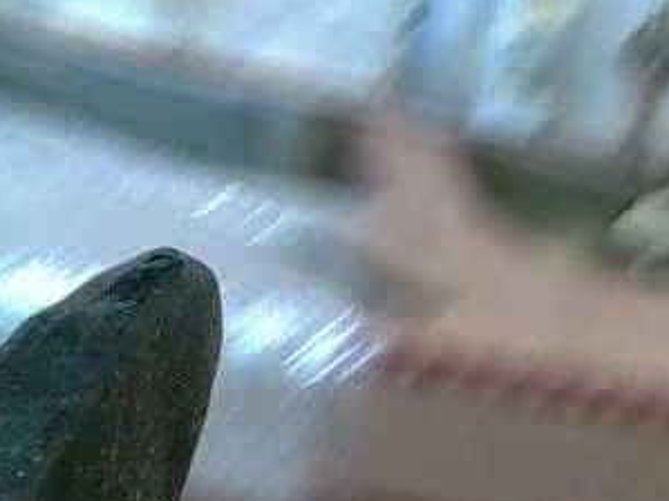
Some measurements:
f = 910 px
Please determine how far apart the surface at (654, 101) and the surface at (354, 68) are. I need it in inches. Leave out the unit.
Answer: 11.7
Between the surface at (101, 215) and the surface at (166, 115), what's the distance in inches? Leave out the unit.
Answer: 16.8
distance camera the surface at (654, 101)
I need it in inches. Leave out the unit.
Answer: 33.5
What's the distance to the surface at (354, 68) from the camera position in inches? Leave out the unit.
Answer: 35.5
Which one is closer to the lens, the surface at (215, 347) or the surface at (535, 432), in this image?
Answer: surface at (215, 347)
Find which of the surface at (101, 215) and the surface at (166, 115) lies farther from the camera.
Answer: surface at (166, 115)
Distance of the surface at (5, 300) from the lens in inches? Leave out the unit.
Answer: 14.2
